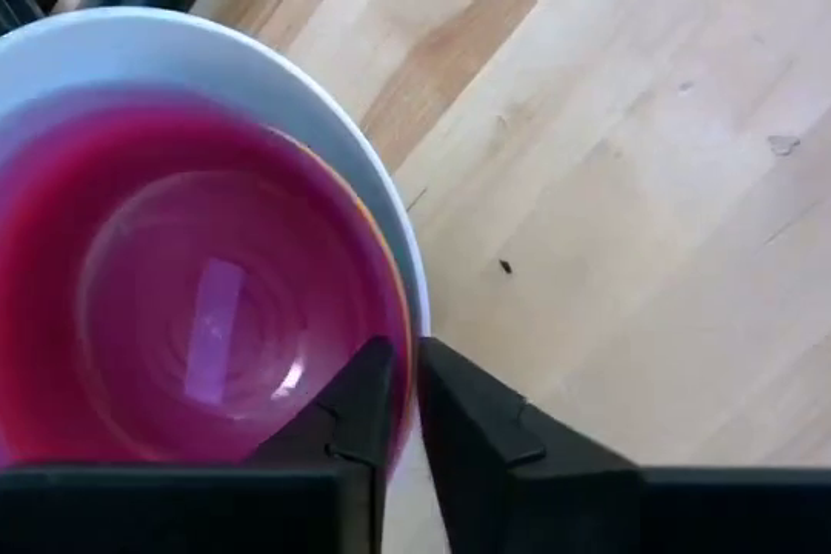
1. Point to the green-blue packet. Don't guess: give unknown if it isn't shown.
unknown
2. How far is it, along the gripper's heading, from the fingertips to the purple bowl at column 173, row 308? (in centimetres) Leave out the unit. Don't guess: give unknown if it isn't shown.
4.6
